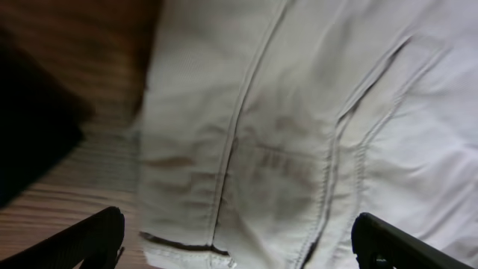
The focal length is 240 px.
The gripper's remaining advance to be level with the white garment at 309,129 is 3.4 cm.
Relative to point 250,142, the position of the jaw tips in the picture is lower.
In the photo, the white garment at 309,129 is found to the right of the gripper.
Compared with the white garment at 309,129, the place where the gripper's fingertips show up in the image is lower.
